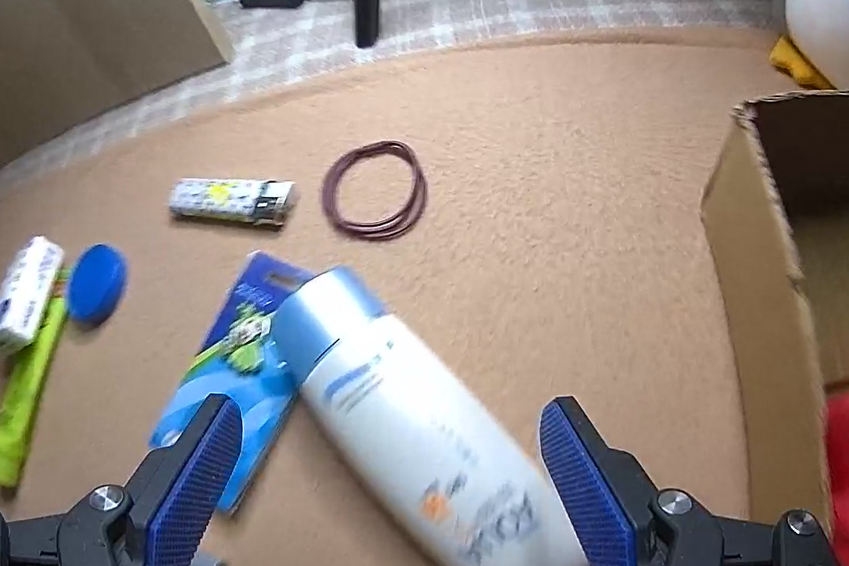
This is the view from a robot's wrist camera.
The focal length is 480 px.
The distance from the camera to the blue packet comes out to 20.6 centimeters.
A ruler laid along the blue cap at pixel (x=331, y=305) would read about 4.3 centimeters.
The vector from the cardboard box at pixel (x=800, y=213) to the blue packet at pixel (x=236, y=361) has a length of 26.0 centimeters.
